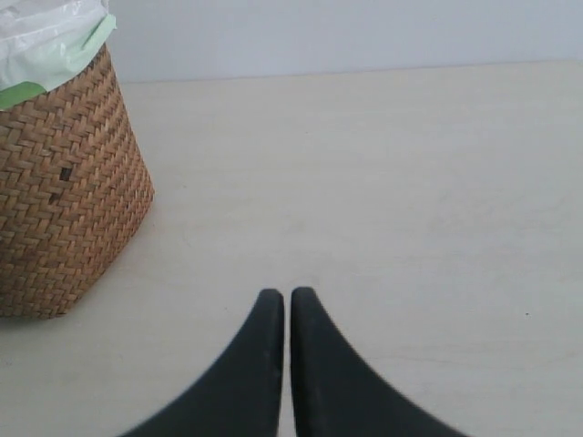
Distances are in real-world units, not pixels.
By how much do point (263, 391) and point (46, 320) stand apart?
32.5 cm

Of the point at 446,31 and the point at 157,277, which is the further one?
the point at 446,31

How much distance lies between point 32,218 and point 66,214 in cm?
2.2

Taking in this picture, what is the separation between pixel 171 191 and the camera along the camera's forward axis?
45.2 cm

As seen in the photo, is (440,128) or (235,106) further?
(235,106)

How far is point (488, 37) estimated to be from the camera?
615mm

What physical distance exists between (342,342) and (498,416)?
0.224 metres

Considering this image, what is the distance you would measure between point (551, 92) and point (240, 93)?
398 millimetres

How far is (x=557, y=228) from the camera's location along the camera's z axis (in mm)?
375

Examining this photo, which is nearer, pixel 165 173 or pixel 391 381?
pixel 391 381

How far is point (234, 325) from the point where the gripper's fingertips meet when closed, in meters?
0.212

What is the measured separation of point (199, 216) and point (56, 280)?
5.39 inches

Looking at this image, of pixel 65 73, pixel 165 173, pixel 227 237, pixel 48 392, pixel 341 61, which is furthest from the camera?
pixel 341 61

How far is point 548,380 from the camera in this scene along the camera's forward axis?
274 mm

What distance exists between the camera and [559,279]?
13.15 inches

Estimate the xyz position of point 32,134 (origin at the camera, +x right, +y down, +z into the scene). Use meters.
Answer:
(-0.150, -0.038, 0.263)

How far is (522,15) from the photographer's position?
1.956ft

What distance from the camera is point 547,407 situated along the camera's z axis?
26.1 centimetres

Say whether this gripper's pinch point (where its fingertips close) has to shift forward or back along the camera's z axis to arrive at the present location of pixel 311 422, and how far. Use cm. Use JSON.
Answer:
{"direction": "back", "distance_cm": 5.6}

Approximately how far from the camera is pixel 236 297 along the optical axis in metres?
0.340

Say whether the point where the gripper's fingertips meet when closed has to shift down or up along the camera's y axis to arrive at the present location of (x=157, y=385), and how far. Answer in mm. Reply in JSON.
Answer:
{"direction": "down", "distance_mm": 87}

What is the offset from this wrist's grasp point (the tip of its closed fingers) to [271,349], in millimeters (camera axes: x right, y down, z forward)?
(-3, -4, -35)

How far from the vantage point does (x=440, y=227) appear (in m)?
0.386

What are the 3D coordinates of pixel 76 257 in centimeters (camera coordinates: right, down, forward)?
(-15.0, 4.0, 31.7)

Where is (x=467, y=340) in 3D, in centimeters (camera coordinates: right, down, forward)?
(11.7, 9.3, 29.9)

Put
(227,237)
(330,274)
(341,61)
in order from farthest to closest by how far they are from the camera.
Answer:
(341,61), (227,237), (330,274)

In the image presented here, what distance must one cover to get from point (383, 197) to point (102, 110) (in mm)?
252
